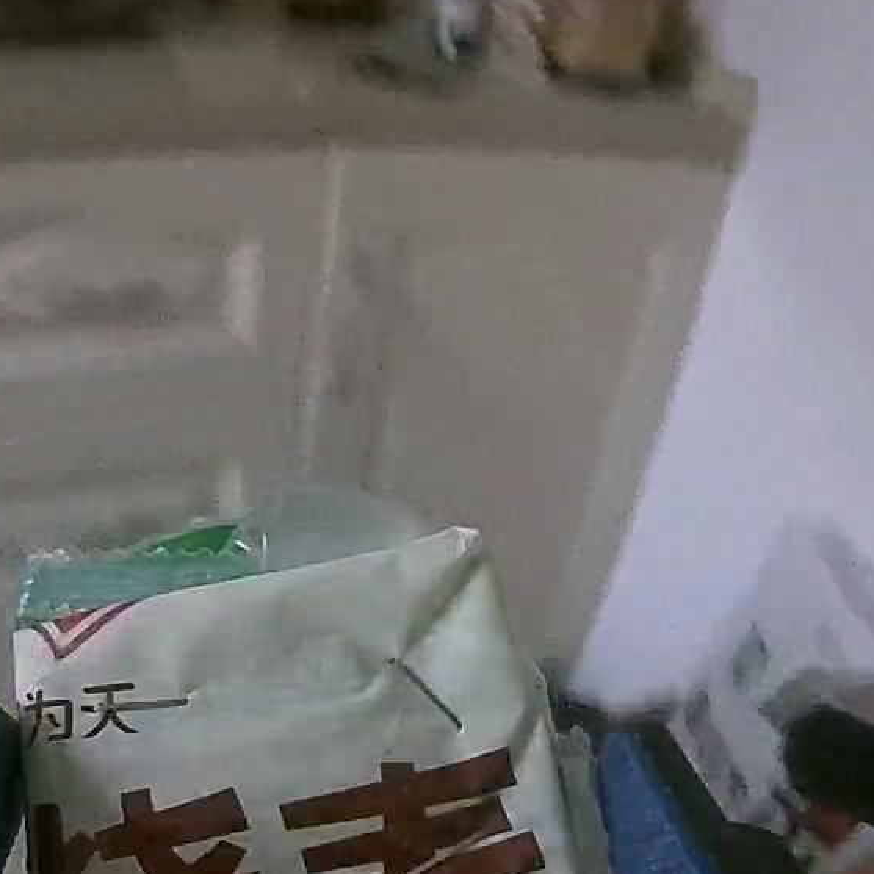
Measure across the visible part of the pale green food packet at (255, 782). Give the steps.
True size: about 6.6 cm
Endpoints: (27, 816), (551, 740)
Size in the image = sqrt((551 - 27)^2 + (816 - 740)^2) = 529 px
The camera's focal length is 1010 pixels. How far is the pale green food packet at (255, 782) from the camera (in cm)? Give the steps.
Depth = focal length * true size / size in the image = 1010 * 6.6 / 529 = 12.6 cm
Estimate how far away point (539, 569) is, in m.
1.101
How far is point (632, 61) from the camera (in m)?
0.827
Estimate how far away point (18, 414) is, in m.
0.759
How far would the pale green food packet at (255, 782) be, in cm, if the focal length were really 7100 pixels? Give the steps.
Depth = focal length * true size / size in the image = 7100 * 6.6 / 529 = 88.6 cm
